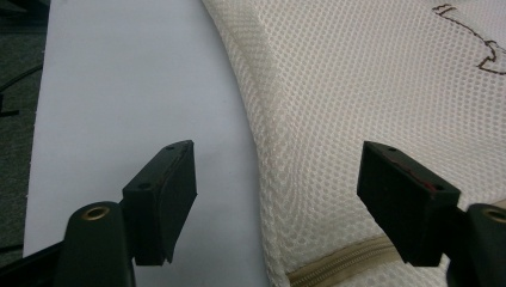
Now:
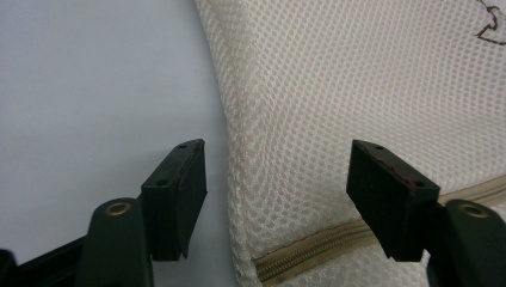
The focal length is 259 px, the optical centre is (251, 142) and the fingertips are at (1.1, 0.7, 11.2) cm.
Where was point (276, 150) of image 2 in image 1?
[302, 172]
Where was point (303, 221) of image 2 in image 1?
[331, 238]
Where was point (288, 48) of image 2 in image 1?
[307, 81]
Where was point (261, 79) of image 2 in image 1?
[286, 109]
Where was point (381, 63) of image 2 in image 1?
[391, 93]
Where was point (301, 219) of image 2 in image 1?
[328, 235]
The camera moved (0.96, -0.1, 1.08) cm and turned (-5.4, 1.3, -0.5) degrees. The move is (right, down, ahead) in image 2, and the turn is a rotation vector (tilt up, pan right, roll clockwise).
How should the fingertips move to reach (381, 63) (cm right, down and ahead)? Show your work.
Same point in image 1: (391, 93)
Lens distortion: small
With the camera's turn undone = (391, 93) rotated by (5.4, -1.3, 0.5) degrees = (387, 69)
Shift in x = 387 - 381 = 6 px, too small to triangulate
Depth: about 17.0 cm
Right of the camera = (x - centre x) * depth / focal length = (381 - 251) * 17.0 / 259 = 8.5 cm
Down from the camera = (y - centre y) * depth / focal length = (63 - 142) * 17.0 / 259 = -5.2 cm
Offset = (right, down, depth) - fingertips = (8.5, -5.2, 17.0) - (1.1, 0.7, 11.2) = (7.4, -5.9, 5.8) cm
Between the fingers? no
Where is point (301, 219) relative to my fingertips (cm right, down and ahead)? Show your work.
Same point in image 1: (328, 235)
Lens distortion: small
With the camera's turn undone = (328, 235) rotated by (5.4, -1.3, 0.5) degrees = (319, 208)
Shift in x = 319 - 301 = 18 px
Pixels from centre = 319 - 251 = 68 px
Depth = (focal length * move right - pixels from centre * move ahead) / shift = (259 * 0.96 - 68 * 1.08) / 18 = (248.64 - 73.44) / 18 = 175.2 / 18 = 9.7 cm
Right of the camera = (x - centre x) * depth / focal length = (301 - 251) * 9.7 / 259 = 1.9 cm
Down from the camera = (y - centre y) * depth / focal length = (219 - 142) * 9.7 / 259 = 2.9 cm
Offset = (right, down, depth) - fingertips = (1.9, 2.9, 9.7) - (1.1, 0.7, 11.2) = (0.8, 2.2, -1.5) cm
Between the fingers? maybe
